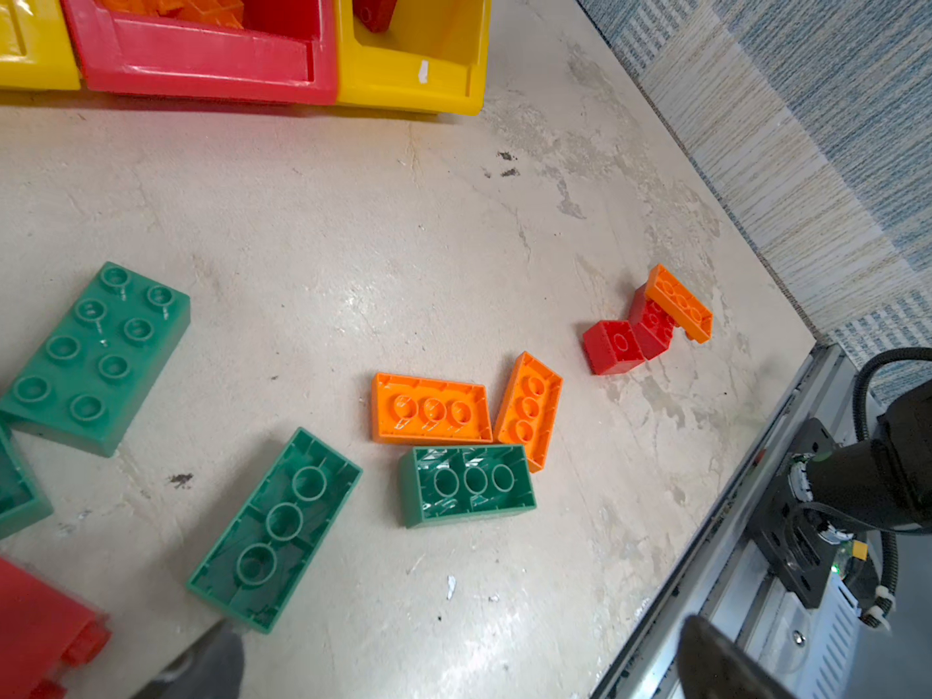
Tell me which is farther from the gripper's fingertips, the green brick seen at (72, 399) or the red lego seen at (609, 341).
The red lego
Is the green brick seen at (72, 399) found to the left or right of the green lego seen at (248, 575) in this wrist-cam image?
Left
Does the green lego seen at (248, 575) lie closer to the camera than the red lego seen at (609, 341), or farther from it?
Closer
